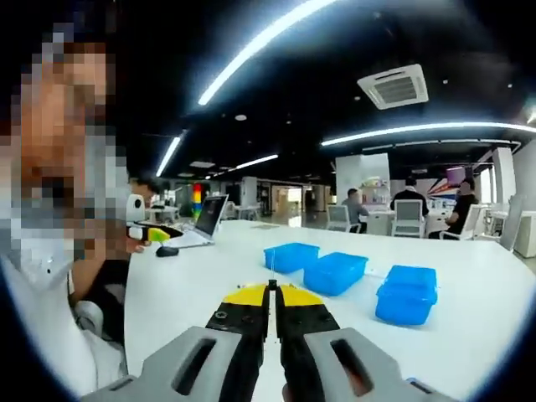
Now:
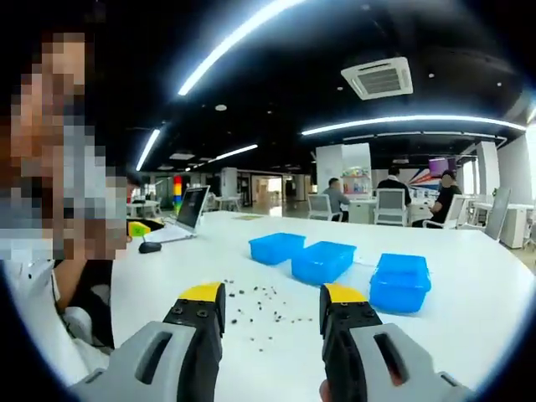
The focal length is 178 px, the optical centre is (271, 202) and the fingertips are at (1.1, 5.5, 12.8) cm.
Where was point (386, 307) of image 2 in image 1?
[393, 319]
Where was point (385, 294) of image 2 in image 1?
[392, 306]
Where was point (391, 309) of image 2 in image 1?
[397, 321]
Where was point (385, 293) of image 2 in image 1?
[392, 305]
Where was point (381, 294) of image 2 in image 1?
[388, 306]
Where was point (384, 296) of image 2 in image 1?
[391, 309]
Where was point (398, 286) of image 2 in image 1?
[405, 299]
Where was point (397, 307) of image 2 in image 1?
[403, 319]
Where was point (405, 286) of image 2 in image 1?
[412, 299]
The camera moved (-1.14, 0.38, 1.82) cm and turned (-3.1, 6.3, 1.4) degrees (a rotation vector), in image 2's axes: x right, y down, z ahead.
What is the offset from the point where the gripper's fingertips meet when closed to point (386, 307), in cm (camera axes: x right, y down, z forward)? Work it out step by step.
Match in image 1: (393, 319)
Lens distortion: too large to triangulate
Depth by eye ~ 22.8 cm
Right of the camera ~ 20.7 cm
Down from the camera ~ 19.1 cm
From the fingertips = (right, down, depth) - fingertips = (20.7, 19.1, 22.8) - (1.1, 5.5, 12.8) = (19.6, 13.6, 10.0) cm
Would the fingertips close on that exact spot? no
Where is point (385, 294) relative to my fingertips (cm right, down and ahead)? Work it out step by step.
Match in image 1: (392, 306)
Lens distortion: too large to triangulate
Depth by eye ~ 23.4 cm
Right of the camera ~ 20.1 cm
Down from the camera ~ 16.2 cm
From the fingertips = (right, down, depth) - fingertips = (20.1, 16.2, 23.4) - (1.1, 5.5, 12.8) = (19.0, 10.7, 10.6) cm
Would the fingertips close on that exact spot? no
